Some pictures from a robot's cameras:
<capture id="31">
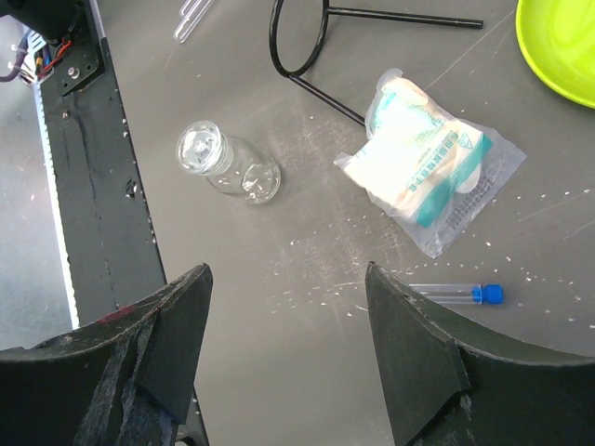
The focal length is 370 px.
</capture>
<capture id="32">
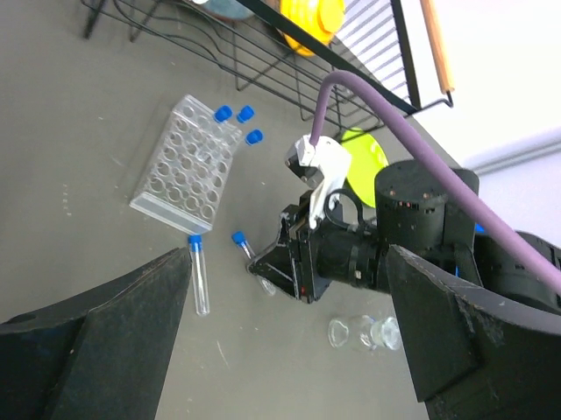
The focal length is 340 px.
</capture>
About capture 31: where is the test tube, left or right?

right

